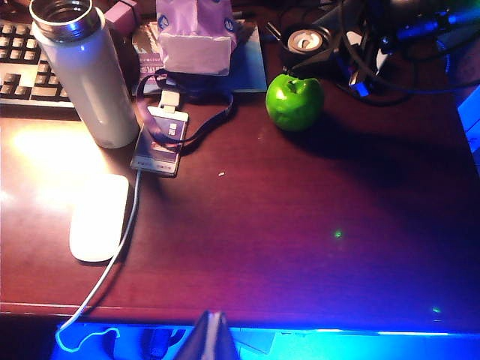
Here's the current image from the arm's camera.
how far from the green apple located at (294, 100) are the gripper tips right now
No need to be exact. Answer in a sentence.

The gap from the gripper tips to the green apple located at (294, 100) is around 39 centimetres.

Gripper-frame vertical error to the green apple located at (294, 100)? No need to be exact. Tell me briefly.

Move the gripper 5 centimetres down.

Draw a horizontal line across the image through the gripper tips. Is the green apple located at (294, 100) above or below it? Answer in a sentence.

In the image, the green apple located at (294, 100) is above the gripper tips.

